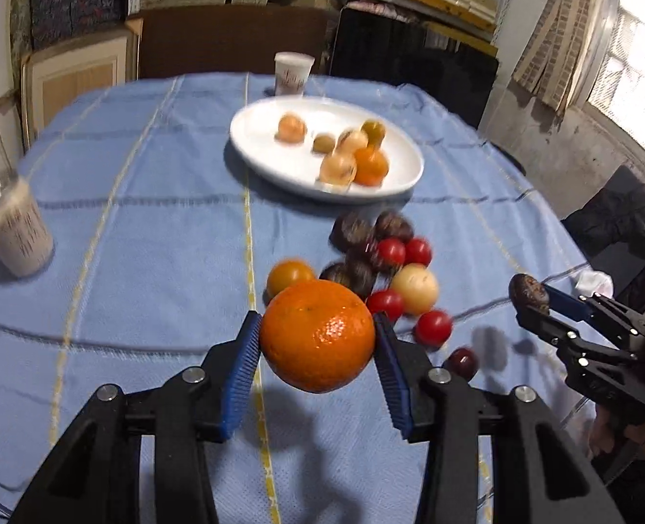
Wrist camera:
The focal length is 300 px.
How far from the camera would you say the spot at pixel [200, 379] is? A rough figure will do.
Approximately 0.07 meters.

Tell me how far into the scene the spot at pixel [203, 115] sits, measured from the camera. A rough figure will do.
Approximately 0.41 meters.

From this vantage point, how far off is the spot at pixel [453, 209]? A rough figure will do.
Approximately 0.37 meters.

Give me the range from the camera to the spot at pixel [94, 128]. A rough figure will do.
Approximately 0.34 meters.

How far from the camera would you say the spot at pixel [461, 111] is? A rough figure will do.
Approximately 1.42 meters.

Need depth of the spot at pixel [437, 249] from the camera. A rough figure will do.
Approximately 0.31 meters.

Find the distance between the spot at pixel [455, 72] and the camera. A rough figure will do.
Approximately 1.22 meters.

